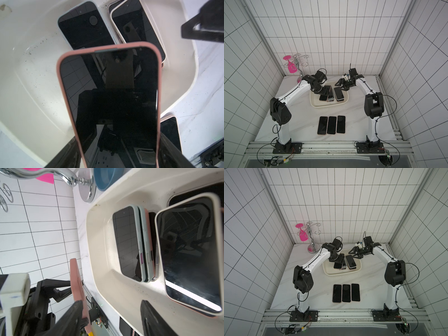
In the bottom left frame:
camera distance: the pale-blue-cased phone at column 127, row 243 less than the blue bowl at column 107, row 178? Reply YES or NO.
YES

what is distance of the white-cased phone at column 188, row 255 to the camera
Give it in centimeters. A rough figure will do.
The white-cased phone at column 188, row 255 sits about 14 cm away.

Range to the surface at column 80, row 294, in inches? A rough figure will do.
It's 5 in away.

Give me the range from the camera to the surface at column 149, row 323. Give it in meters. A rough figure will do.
About 0.08 m.

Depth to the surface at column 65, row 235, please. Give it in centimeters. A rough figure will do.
68 cm or so.

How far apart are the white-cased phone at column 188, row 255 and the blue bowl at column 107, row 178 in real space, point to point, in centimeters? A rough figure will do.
Straight line: 30 cm.

